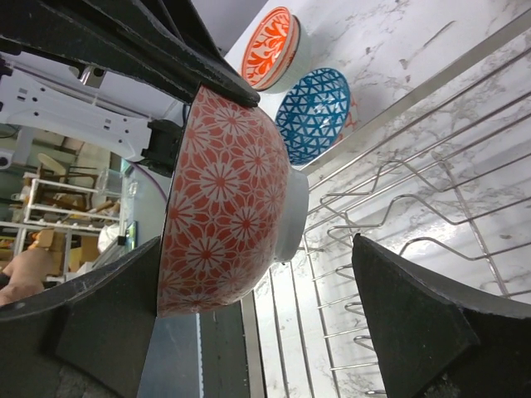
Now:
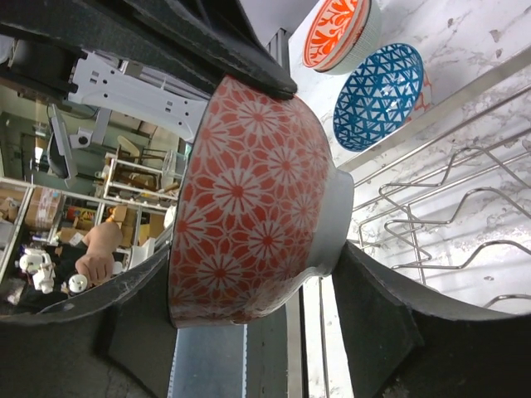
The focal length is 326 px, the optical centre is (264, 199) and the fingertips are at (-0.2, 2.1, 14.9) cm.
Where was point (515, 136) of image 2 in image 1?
[426, 148]
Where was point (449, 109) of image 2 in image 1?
[374, 127]
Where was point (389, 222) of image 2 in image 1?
[331, 228]
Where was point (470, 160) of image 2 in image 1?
[393, 170]
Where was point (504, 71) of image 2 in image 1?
[415, 96]
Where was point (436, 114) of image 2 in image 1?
[363, 133]
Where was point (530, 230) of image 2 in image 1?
[442, 227]
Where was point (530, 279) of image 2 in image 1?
[445, 267]
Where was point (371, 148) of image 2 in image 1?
[311, 163]
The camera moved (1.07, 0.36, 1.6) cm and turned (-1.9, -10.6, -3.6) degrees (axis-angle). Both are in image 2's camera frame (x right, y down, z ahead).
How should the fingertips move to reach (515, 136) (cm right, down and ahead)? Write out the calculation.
In image 1: (426, 148)
Lens distortion: small
Corrected for the turn = (426, 148) rotated by (1.9, 10.6, 3.6) degrees = (515, 144)
Shift in y = 144 − 136 = 8 px, too small to triangulate
Depth by eye ≈ 25.9 cm
Right of the camera ≈ 20.3 cm
Down from the camera ≈ -5.1 cm
From the fingertips = (right, down, depth) − fingertips = (20.3, -5.1, 25.9) − (-0.2, 2.1, 14.9) = (20.5, -7.2, 11.0) cm
Is that point where the fingertips would close? no
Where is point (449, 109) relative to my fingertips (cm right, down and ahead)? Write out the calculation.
In image 1: (374, 127)
Lens distortion: small
Corrected for the turn = (374, 127) rotated by (1.9, 10.6, 3.6) degrees = (453, 118)
Shift in y = 118 − 109 = 9 px, too small to triangulate
Depth by eye ≈ 20.7 cm
Right of the camera ≈ 11.9 cm
Down from the camera ≈ -5.8 cm
From the fingertips = (right, down, depth) − fingertips = (11.9, -5.8, 20.7) − (-0.2, 2.1, 14.9) = (12.1, -7.9, 5.8) cm
Is that point where the fingertips would close? no
